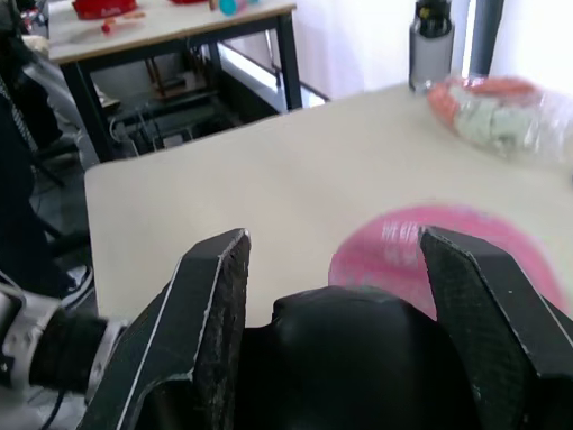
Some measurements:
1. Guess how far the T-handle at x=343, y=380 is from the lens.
70mm.
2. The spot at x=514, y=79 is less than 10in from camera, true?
No.
